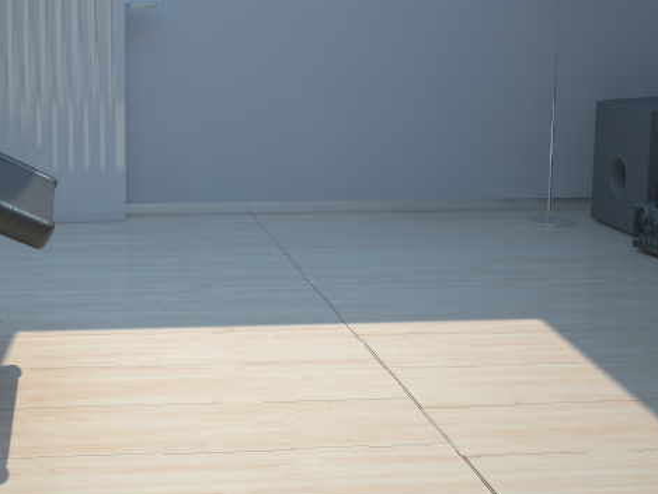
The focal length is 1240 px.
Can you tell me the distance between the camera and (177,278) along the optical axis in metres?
3.31

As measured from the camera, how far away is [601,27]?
4489 millimetres

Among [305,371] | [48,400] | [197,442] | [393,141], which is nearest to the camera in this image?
[197,442]

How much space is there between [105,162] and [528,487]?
97.3 inches

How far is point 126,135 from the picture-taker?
4.22 metres

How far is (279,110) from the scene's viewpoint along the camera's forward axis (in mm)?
4311

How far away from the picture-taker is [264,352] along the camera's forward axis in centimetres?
263

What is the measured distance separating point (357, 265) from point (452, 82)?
45.3 inches

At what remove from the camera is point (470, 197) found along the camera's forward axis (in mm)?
4512

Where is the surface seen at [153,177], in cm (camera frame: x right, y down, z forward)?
(-61, -24, 426)

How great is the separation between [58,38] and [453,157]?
1456mm

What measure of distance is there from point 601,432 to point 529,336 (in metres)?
0.63

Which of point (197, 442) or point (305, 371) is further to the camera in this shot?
point (305, 371)

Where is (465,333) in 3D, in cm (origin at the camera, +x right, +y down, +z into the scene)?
(30, 19, 283)

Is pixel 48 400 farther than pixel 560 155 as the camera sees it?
No

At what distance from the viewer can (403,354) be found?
2.65 meters

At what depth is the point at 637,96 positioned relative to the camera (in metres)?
4.57

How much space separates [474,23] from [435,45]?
16 cm

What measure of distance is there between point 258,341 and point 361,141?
5.87 ft

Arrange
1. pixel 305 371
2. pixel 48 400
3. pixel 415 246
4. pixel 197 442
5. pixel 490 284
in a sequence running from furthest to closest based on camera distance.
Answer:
pixel 415 246, pixel 490 284, pixel 305 371, pixel 48 400, pixel 197 442

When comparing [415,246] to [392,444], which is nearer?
[392,444]

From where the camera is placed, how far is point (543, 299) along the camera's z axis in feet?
10.4

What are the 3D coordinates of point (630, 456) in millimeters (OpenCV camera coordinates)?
(484, 337, 2099)
